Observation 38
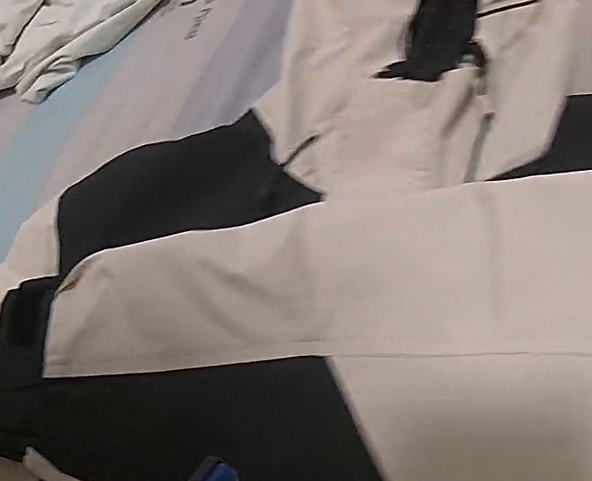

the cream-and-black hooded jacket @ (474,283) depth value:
23.1cm
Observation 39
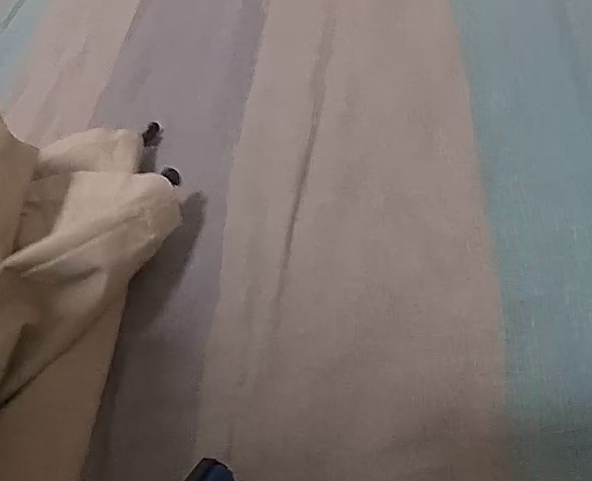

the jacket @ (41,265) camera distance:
23.1cm
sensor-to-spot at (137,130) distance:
35.6cm
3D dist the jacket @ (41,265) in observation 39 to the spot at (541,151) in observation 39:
25.8cm
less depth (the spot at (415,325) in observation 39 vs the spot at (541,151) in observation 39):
the spot at (415,325) in observation 39
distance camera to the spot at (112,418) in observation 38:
27.1cm
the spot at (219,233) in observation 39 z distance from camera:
26.6cm
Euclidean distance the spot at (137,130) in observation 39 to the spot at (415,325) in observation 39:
25.3cm
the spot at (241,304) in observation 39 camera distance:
23.2cm
